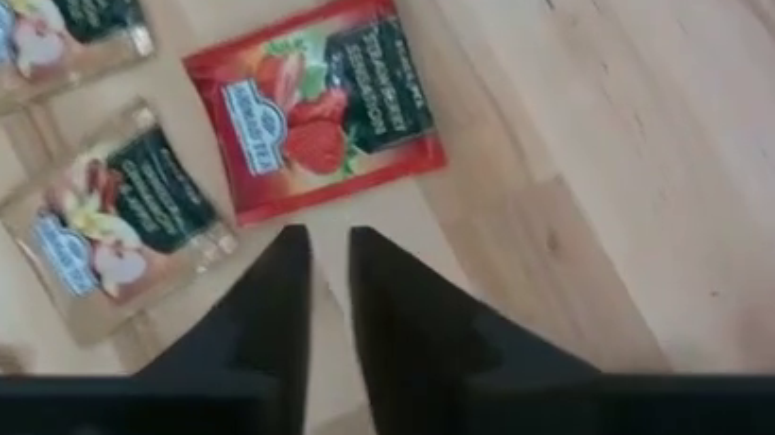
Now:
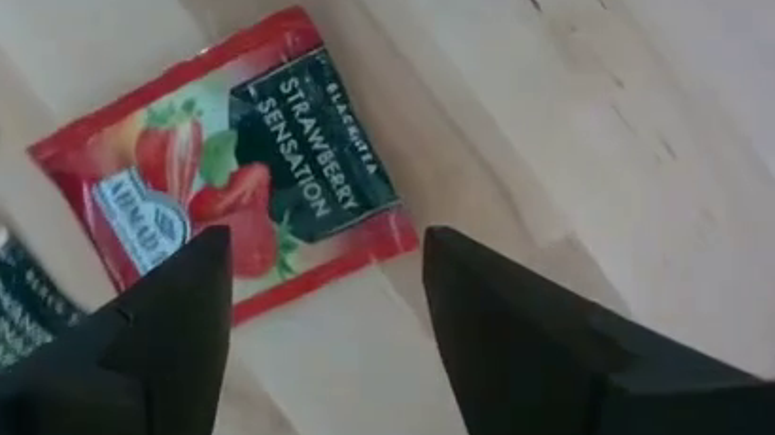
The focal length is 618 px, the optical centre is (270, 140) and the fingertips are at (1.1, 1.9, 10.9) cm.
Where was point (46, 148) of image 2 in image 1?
[194, 60]
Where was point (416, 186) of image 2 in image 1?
[449, 122]
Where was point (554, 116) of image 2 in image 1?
[555, 85]
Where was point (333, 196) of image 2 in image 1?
[389, 120]
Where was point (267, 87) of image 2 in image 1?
[354, 38]
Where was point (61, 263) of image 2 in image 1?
[187, 145]
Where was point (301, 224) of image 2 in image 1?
[363, 137]
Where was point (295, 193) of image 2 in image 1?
[363, 113]
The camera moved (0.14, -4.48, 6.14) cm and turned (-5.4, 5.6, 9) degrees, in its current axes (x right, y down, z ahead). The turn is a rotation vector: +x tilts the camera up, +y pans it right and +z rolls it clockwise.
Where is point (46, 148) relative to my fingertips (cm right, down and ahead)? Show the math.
Match in image 1: (194, 60)
Lens distortion: small
Without the rotation = (194, 60) rotated by (5.4, -5.6, -9) degrees = (113, 16)
Disparity in y = 16 − 148 = -132 px
Pixels from centre = 16 − 140 = -124 px
Depth = (focal length × move down − pixels from centre × move ahead) ÷ disparity = (618 × (-4.48) − (-124) × 6.14) ÷ (-132) = (-2768.64 − (-761.36)) ÷ (-132) = -2007.28 ÷ (-132) = 15.2 cm
Right of the camera = (x − centre x) × depth ÷ focal length = (46 − 270) × 15.2 ÷ 618 = -5.5 cm
Down from the camera = (y − centre y) × depth ÷ focal length = (148 − 140) × 15.2 ÷ 618 = 0.2 cm
Offset = (right, down, depth) − fingertips = (-5.5, 0.2, 15.2) − (1.1, 1.9, 10.9) = (-6.6, -1.7, 4.3) cm
If I closed now, would that point be between the fingertips? no
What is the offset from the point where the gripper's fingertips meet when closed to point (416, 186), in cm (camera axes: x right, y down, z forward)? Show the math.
Match in image 1: (449, 122)
Lens distortion: small
Without the rotation = (449, 122) rotated by (5.4, -5.6, -9) degrees = (377, 42)
Disparity in y = 42 − 186 = -144 px
Pixels from centre = 42 − 140 = -98 px
Depth = (focal length × move down − pixels from centre × move ahead) ÷ disparity = (618 × (-4.48) − (-98) × 6.14) ÷ (-144) = (-2768.64 − (-601.72)) ÷ (-144) = -2166.92 ÷ (-144) = 15.0 cm
Right of the camera = (x − centre x) × depth ÷ focal length = (416 − 270) × 15.0 ÷ 618 = 3.5 cm
Down from the camera = (y − centre y) × depth ÷ focal length = (186 − 140) × 15.0 ÷ 618 = 1.1 cm
Offset = (right, down, depth) − fingertips = (3.5, 1.1, 15.0) − (1.1, 1.9, 10.9) = (2.4, -0.8, 4.1) cm
If I closed now, would that point be between the fingertips? no
